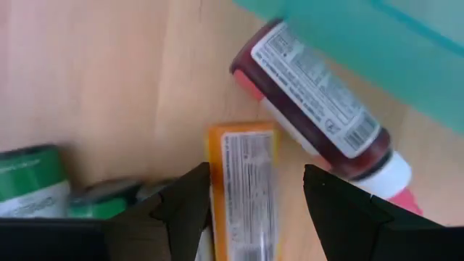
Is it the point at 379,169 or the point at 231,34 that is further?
the point at 231,34

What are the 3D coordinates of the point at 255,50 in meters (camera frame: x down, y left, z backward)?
(-0.035, -0.009, -0.098)

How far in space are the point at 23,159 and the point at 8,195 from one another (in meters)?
0.02

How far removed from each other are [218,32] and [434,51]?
0.388ft

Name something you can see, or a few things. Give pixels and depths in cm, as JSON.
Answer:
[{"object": "dark red bottle", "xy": [311, 101], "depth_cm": 9.8}, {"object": "orange bottle", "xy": [242, 189], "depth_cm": 10.4}]

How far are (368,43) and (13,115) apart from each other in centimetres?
21.2

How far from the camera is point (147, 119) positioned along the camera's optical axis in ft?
0.46

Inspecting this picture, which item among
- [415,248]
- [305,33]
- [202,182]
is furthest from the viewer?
[305,33]

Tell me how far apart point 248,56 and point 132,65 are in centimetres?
7.5

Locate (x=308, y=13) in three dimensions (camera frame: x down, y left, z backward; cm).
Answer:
(-6.5, -4.0, -12.7)

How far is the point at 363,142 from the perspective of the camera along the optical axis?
0.10m

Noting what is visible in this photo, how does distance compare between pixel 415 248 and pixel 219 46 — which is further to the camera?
pixel 219 46

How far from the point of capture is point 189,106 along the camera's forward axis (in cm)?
13.7

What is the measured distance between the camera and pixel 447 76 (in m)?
0.13

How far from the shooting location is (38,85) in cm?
14.0

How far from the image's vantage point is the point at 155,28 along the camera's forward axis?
13.4 cm

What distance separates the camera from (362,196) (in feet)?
0.24

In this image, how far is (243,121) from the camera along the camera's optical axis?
135mm
